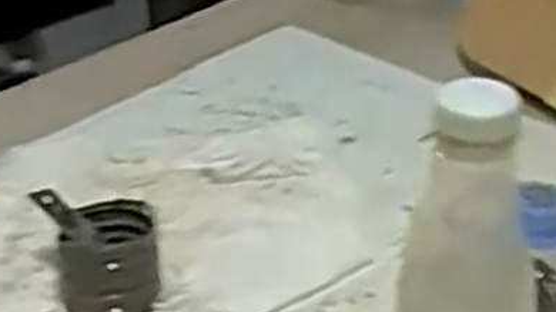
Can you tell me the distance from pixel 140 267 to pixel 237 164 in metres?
0.16

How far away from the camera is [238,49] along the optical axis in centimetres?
106.6

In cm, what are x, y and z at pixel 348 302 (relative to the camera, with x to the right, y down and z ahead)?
(4.7, 9.7, 72.8)

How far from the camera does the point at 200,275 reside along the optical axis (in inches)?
29.46

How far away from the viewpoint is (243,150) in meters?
0.85

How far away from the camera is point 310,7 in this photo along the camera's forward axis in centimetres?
116.3

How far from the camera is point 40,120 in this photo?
1011 millimetres

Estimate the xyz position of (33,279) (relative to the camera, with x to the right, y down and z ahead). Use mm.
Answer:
(-168, 85, 765)

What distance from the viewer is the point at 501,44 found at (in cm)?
93.2

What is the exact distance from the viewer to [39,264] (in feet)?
2.54

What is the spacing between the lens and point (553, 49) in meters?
0.93

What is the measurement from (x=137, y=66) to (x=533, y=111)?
392mm

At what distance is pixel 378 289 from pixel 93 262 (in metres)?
0.19

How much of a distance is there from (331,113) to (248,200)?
0.512 feet

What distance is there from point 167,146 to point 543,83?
32.5 cm

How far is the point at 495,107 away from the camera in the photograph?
1.606ft

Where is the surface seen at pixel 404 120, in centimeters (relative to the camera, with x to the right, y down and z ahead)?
(10.9, -3.1, 92.9)

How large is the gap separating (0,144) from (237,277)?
0.32 m
